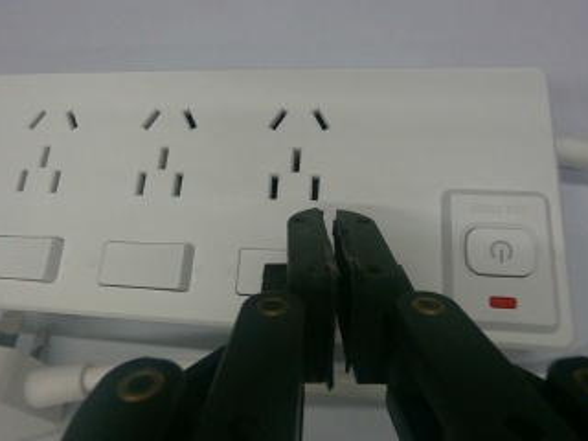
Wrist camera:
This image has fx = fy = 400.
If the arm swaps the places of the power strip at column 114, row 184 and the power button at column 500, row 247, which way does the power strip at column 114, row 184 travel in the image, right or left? right
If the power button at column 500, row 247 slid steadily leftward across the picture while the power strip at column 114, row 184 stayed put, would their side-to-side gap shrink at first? yes
